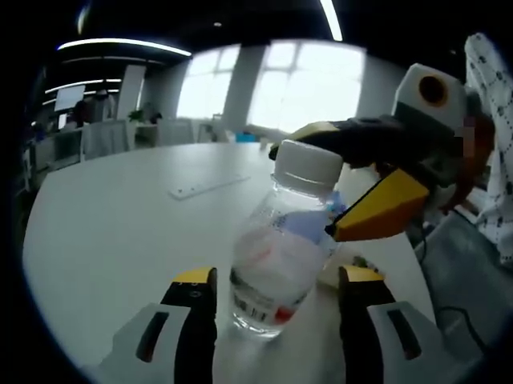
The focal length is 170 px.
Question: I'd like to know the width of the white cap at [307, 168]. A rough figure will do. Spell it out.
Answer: Two centimetres.

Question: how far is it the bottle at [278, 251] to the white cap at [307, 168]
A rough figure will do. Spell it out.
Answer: Four centimetres.

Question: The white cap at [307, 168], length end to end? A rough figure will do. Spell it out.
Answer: Three centimetres.

